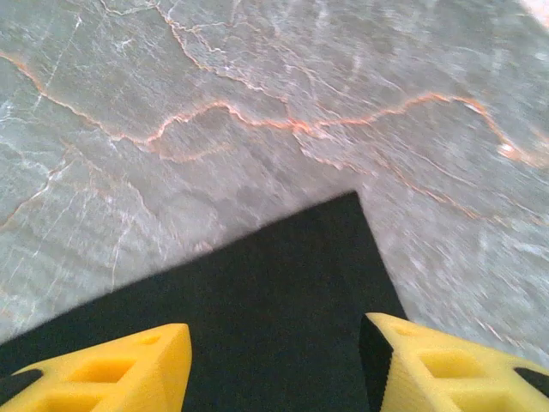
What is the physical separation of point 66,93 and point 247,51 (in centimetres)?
7.9

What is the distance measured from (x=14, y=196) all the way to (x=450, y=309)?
195 mm

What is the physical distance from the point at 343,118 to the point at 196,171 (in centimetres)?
6.8

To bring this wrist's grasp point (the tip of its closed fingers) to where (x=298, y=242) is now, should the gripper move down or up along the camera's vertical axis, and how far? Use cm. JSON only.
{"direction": "up", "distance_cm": 1.9}

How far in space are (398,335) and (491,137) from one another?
0.120 m

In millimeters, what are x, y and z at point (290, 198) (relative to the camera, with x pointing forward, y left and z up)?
(147, -9, 4)

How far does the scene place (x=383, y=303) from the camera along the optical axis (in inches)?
5.84

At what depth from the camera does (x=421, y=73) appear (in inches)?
5.93

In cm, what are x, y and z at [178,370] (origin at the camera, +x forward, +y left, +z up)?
(8.5, 2.3, -4.1)

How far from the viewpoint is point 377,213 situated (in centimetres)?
14.9

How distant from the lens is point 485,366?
0.063 metres

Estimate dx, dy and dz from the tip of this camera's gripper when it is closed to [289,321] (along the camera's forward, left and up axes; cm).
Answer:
(5.2, -0.7, -1.5)

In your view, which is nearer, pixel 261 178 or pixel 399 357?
pixel 399 357

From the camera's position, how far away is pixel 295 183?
0.147m

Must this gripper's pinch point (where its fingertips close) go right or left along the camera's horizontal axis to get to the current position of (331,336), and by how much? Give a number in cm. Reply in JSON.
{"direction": "right", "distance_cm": 2.6}

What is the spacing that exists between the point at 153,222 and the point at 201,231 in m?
0.021

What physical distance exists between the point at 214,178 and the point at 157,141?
0.029 metres

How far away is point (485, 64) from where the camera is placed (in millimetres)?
153

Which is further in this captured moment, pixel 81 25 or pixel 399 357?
pixel 81 25

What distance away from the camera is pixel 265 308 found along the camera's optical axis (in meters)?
0.145

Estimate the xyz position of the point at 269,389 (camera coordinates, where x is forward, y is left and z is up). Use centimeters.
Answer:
(14.5, 0.0, -7.9)

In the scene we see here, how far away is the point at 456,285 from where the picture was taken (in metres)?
0.150

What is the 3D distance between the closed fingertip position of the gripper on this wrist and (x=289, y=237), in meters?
0.057

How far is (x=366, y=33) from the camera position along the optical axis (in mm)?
150
